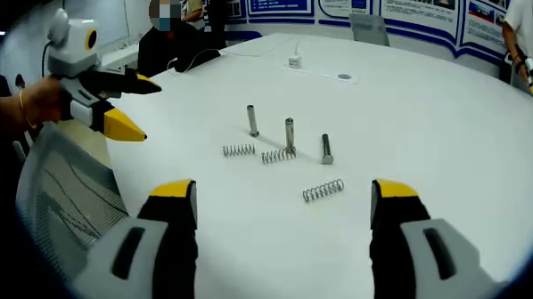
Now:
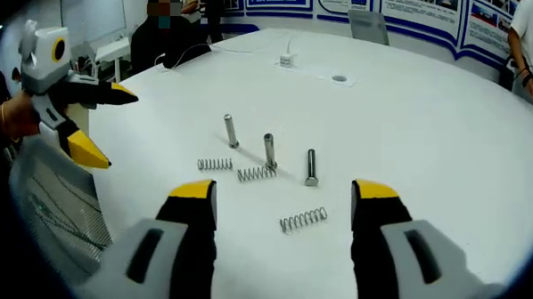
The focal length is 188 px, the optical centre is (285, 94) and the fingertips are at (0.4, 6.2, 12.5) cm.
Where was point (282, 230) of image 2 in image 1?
[305, 201]
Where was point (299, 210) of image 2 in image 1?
[319, 182]
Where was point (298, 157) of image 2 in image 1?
[313, 140]
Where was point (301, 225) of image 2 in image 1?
[321, 195]
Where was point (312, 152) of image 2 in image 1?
[326, 136]
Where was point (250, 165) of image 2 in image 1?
[272, 149]
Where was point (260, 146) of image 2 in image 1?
[279, 133]
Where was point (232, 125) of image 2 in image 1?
[253, 114]
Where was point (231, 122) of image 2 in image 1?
[253, 111]
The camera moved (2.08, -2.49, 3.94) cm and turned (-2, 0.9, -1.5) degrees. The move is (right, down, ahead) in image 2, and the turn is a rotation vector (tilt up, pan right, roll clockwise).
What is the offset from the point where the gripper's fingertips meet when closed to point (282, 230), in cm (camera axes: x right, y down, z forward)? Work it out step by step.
In image 1: (305, 201)
Lens distortion: too large to triangulate
Depth ~ 16.7 cm
Right of the camera ~ -0.2 cm
Down from the camera ~ 15.1 cm
Offset = (right, down, depth) - fingertips = (-0.2, 15.1, 16.7) - (0.4, 6.2, 12.5) = (-0.6, 8.9, 4.2) cm
Is that point where the fingertips would close? no
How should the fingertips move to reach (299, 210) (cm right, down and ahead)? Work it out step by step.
In image 1: (319, 182)
Lens distortion: too large to triangulate
Depth ~ 19.1 cm
Right of the camera ~ 1.7 cm
Down from the camera ~ 13.7 cm
Offset = (right, down, depth) - fingertips = (1.7, 13.7, 19.1) - (0.4, 6.2, 12.5) = (1.3, 7.5, 6.6) cm
Is that point where the fingertips would close? no
